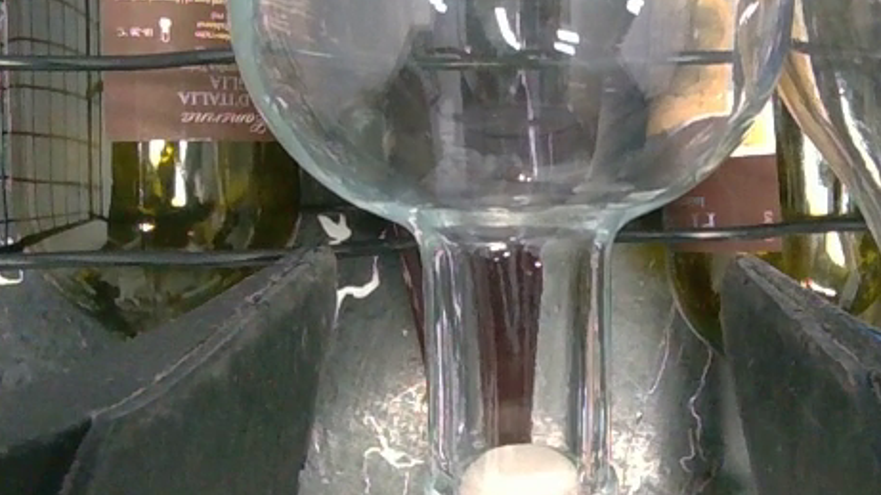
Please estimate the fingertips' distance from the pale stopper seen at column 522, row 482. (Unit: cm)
3.6 cm

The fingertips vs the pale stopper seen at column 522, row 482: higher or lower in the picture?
higher

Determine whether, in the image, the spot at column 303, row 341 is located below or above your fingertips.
below

